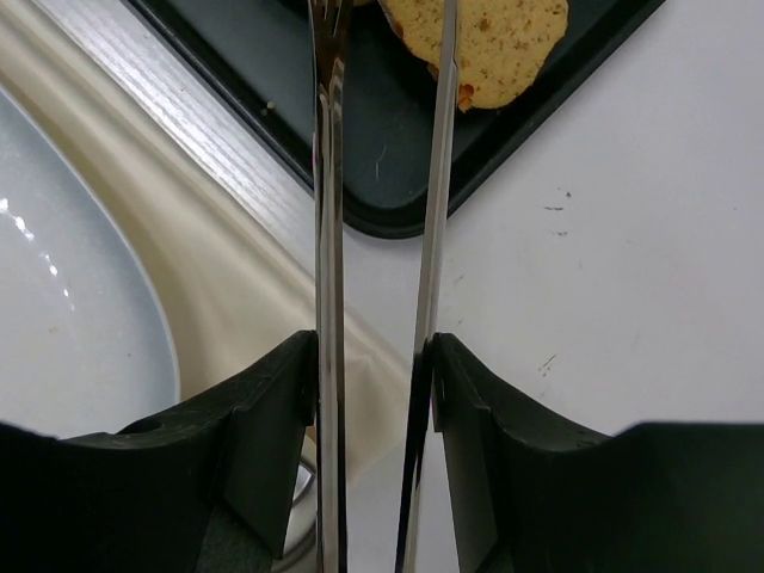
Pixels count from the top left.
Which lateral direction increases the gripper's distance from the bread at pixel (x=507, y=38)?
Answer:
Left
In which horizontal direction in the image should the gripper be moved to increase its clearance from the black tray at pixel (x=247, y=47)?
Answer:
Right
